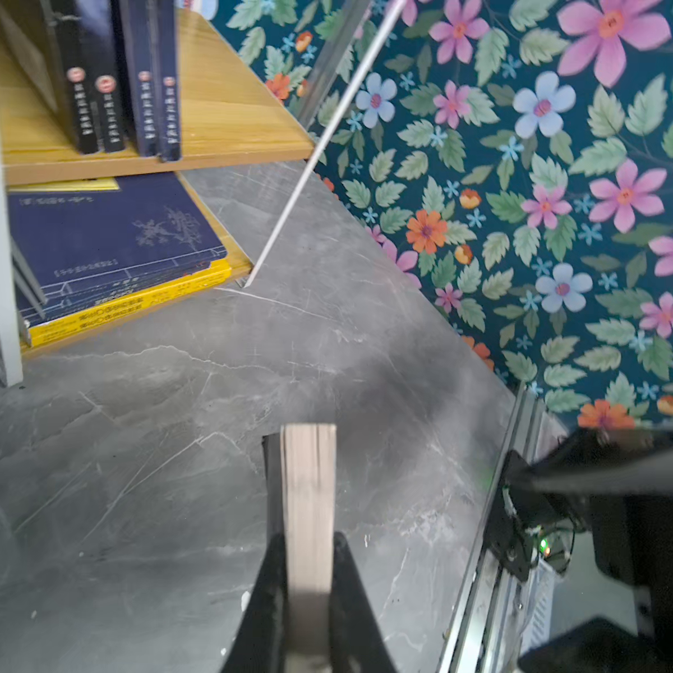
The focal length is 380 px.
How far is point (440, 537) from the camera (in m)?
0.47
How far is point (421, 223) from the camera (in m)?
0.81
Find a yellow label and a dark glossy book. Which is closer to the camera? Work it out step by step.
Yellow label: pixel (47, 332), depth: about 30.6 cm
Dark glossy book: pixel (39, 29), depth: about 16.3 cm
Compare the depths: 16.3 < 30.6
Closer to the camera: dark glossy book
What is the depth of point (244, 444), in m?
0.40
